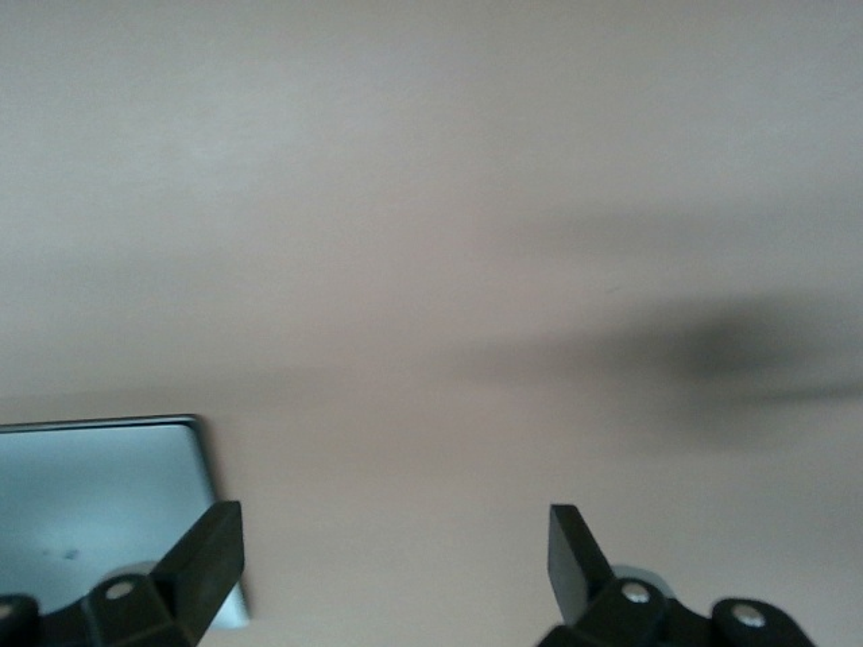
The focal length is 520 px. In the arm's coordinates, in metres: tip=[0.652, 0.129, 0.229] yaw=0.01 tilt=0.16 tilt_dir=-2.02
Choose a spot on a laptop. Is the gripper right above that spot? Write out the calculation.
Laptop: pixel (95, 494)
Spot straight below the gripper: (439, 325)
Error right in the picture ≈ -0.292 m
Error up in the picture ≈ -0.148 m
Picture right, in the arm's axes = (cos(yaw), sin(yaw)) = (cos(0.01), sin(0.01)) = (1.000, 0.010)
Picture up, in the arm's axes = (-sin(yaw), cos(yaw)) = (-0.010, 1.000)
Move = error right × picture right + error up × picture up = -0.292 × (1.000, 0.010) + (-0.148) × (-0.010, 1.000) = (-0.291, -0.151) m
Goal = tip + move = (0.652, 0.129) + (-0.291, -0.151) = (0.361, -0.022) m
Distance to move = √((-0.291)² + (-0.151)²) = 0.328 m
Lined up (within 0.02 m)? 0.328 ≥ 0.02, so no
